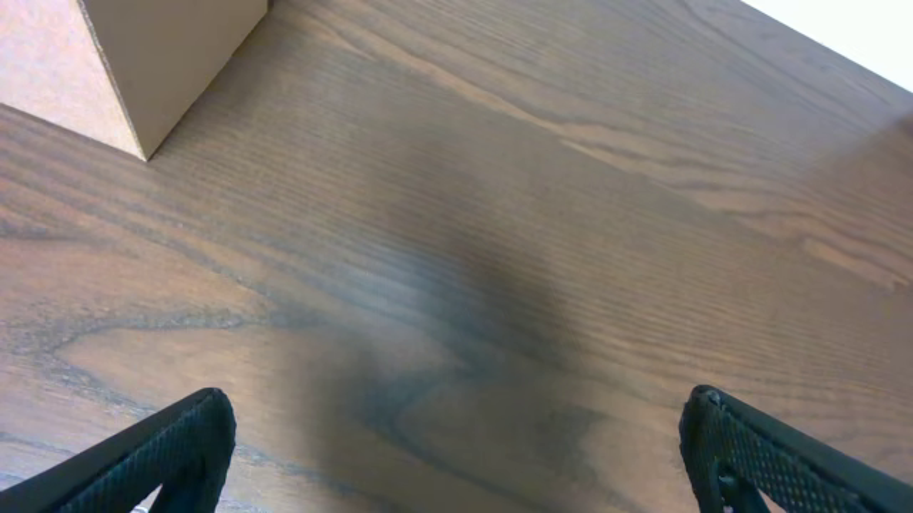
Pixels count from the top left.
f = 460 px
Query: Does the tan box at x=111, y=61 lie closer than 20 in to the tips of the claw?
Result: Yes
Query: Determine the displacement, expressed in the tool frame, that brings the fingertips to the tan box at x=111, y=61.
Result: 5.3 in to the left; 2.6 in up; 4.8 in forward
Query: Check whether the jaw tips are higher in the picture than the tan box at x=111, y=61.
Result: No
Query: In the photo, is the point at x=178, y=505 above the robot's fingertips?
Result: No
